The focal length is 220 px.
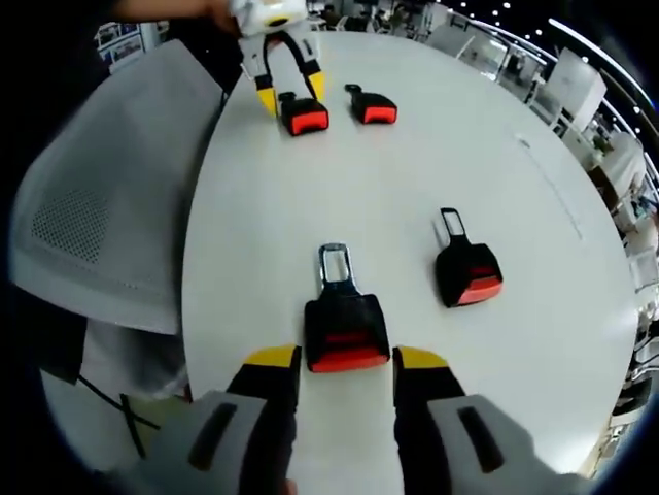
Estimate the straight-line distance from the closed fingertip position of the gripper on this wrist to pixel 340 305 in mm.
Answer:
30

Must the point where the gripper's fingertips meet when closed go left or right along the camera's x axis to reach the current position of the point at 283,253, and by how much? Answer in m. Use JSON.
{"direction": "left", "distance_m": 0.045}

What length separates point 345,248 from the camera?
0.167m

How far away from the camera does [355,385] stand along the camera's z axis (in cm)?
12.6

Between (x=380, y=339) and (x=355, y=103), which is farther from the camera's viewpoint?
(x=355, y=103)

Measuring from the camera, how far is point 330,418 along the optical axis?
114mm

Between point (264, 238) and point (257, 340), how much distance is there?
81 millimetres

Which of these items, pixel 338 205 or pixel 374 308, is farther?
pixel 338 205

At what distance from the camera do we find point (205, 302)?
14.4 cm

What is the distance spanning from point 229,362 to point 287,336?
1.93 inches

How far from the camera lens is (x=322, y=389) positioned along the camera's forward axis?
0.124m

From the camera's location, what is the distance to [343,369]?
115 millimetres

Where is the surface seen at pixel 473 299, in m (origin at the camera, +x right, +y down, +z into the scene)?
(0.101, 0.035, 0.136)

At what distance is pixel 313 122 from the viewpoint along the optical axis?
220mm

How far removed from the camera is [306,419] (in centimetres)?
11.3

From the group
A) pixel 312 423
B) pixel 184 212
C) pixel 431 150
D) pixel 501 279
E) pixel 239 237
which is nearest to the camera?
pixel 312 423

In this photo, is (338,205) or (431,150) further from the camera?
(431,150)

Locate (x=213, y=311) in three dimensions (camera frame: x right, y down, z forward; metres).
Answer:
(-0.093, 0.045, 0.141)

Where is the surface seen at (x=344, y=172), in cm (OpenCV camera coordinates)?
(0.7, -7.9, 20.6)

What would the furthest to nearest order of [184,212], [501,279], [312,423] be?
1. [184,212]
2. [501,279]
3. [312,423]

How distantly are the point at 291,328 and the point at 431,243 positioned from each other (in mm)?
132

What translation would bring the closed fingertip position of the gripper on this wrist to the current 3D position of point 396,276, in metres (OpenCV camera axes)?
(0.042, -0.043, 0.036)

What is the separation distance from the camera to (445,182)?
212mm

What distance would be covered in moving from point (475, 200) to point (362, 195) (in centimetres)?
13.1

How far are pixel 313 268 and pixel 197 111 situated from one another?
1.089 ft

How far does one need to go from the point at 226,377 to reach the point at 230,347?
0.024 metres

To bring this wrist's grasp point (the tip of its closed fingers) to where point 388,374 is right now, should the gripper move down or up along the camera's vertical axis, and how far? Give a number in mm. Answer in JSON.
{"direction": "down", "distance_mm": 22}
